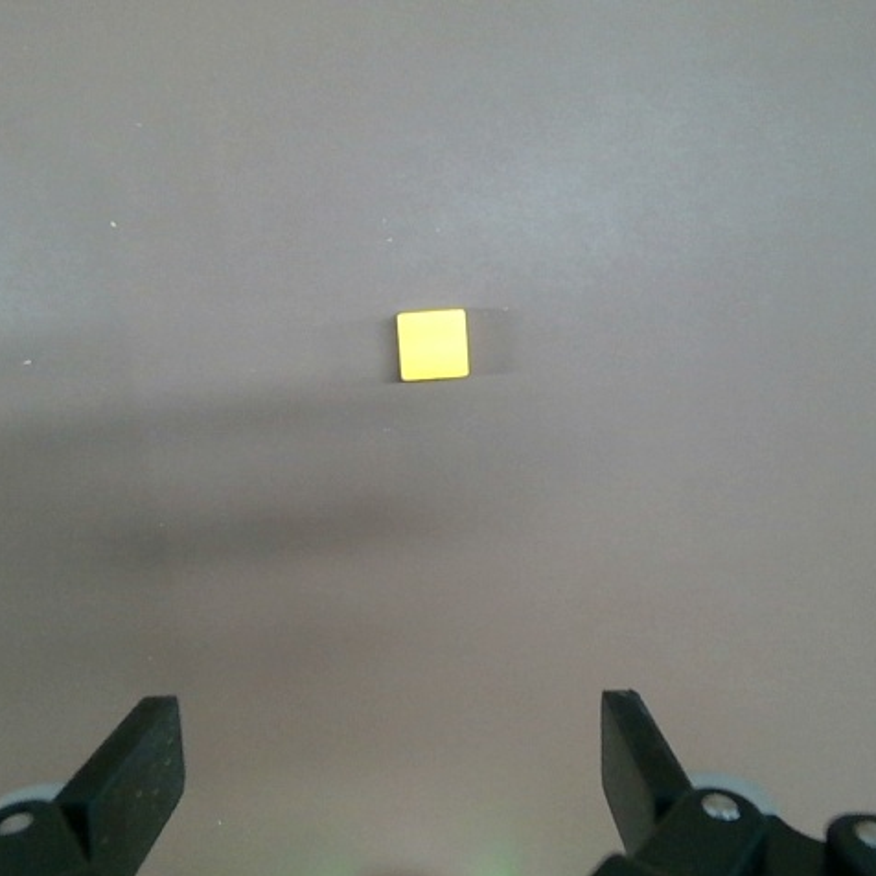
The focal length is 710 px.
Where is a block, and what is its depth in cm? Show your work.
Location: (431, 335)
Edges: (430, 310), (435, 378)
Size in the image = √((435 - 430)² + (378 - 310)²) = 68 px
True size ≈ 5.0 cm
Distance from the camera = focal length · true size / size in the image = 710 · 5.0 / 68 = 52.2 cm
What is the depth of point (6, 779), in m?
0.662
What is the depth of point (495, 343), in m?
0.570
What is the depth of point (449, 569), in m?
0.611
